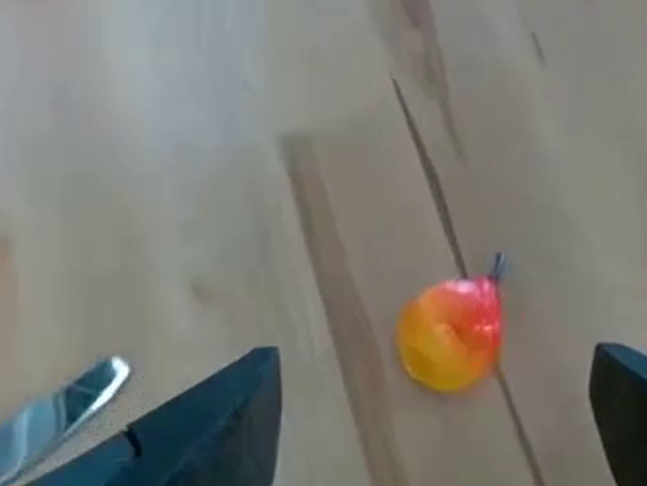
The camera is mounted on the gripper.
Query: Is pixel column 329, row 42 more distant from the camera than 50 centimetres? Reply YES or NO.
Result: NO.
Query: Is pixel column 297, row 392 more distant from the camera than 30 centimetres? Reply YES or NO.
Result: NO.
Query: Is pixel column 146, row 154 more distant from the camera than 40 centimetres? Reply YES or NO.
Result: NO.
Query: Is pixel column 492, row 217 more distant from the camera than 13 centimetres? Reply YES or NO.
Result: YES.
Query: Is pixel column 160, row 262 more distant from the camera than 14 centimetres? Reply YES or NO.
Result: YES.
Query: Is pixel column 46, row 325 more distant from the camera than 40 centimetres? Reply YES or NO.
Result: NO.
